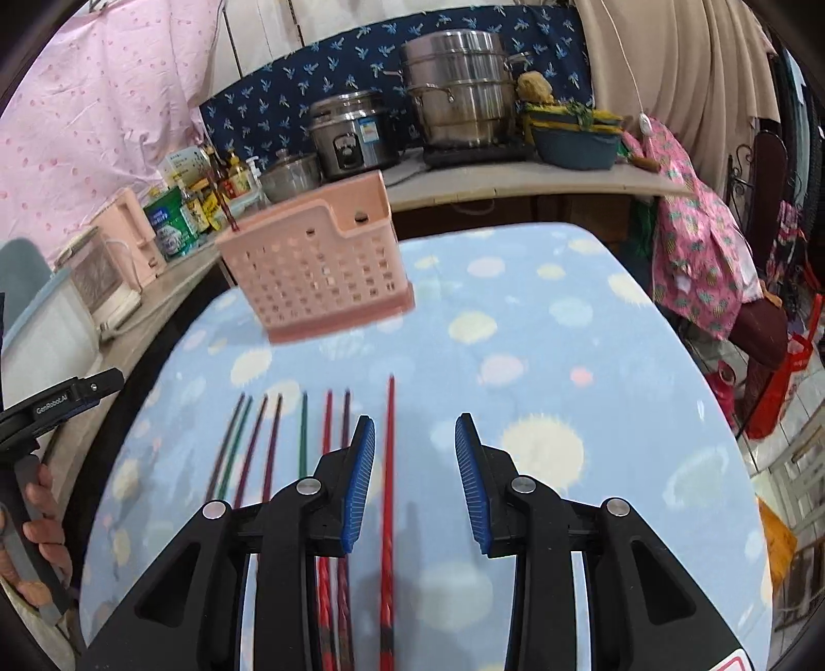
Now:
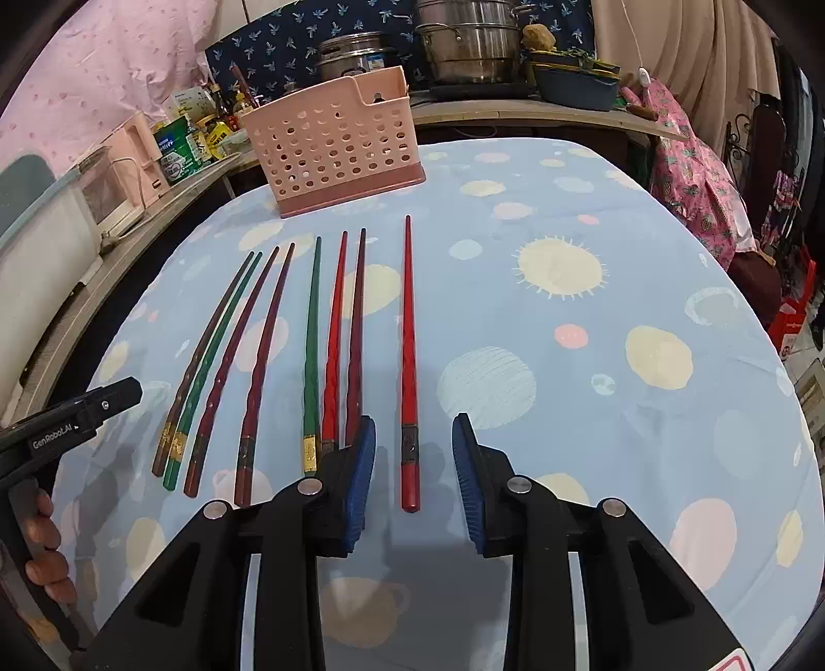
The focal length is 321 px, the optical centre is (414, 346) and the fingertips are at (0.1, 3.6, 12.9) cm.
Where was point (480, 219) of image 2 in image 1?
[467, 383]
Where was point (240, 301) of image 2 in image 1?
[236, 458]
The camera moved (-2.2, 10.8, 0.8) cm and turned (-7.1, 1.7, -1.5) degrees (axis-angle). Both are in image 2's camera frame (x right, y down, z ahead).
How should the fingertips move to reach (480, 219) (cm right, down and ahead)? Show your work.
Same point in image 1: (467, 383)
Lens distortion: too large to triangulate
Estimated depth ≈ 25.7 cm
Right of the camera ≈ 5.7 cm
Down from the camera ≈ -11.0 cm
From the fingertips = (right, down, depth) − fingertips = (5.7, -11.0, 25.7) − (0.1, 3.6, 12.9) = (5.6, -14.6, 12.8) cm
Between the fingers? no
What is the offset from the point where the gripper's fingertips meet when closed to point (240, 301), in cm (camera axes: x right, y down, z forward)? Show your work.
Same point in image 1: (236, 458)
Lens distortion: too large to triangulate
Estimated depth ≈ 24.8 cm
Right of the camera ≈ -15.3 cm
Down from the camera ≈ -3.9 cm
From the fingertips = (right, down, depth) − fingertips = (-15.3, -3.9, 24.8) − (0.1, 3.6, 12.9) = (-15.4, -7.5, 11.9) cm
Between the fingers? no
